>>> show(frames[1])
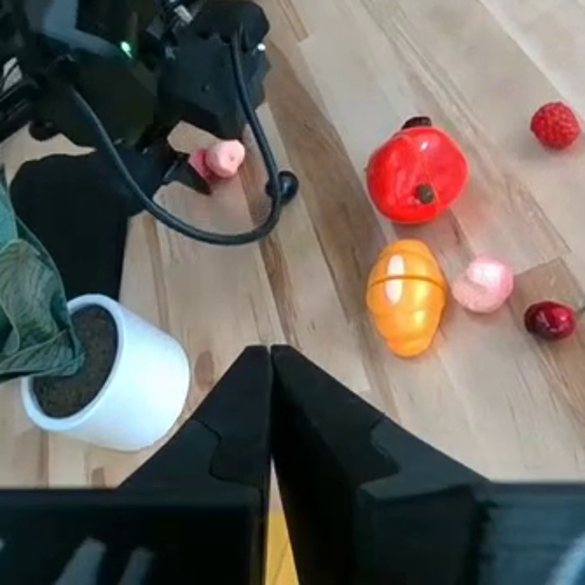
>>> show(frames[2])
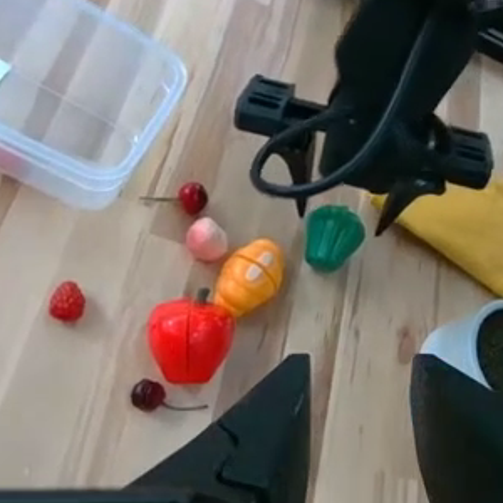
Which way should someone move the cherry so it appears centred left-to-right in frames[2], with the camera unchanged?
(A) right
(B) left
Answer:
A
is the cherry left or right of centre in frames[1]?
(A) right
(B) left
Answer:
A
